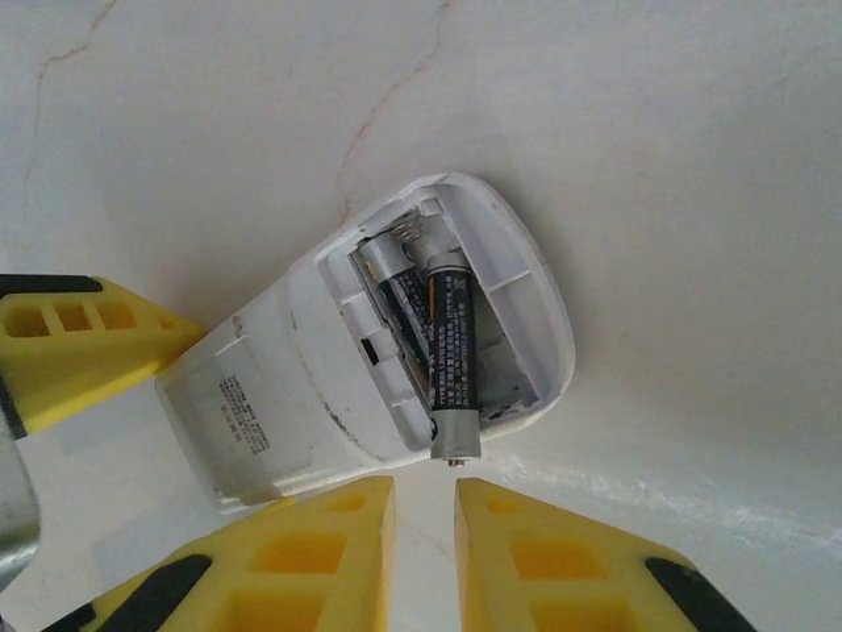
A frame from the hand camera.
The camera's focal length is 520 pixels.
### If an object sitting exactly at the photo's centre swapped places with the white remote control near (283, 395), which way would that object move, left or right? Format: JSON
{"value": "left"}

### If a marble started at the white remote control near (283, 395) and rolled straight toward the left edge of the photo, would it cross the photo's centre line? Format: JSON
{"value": "no"}

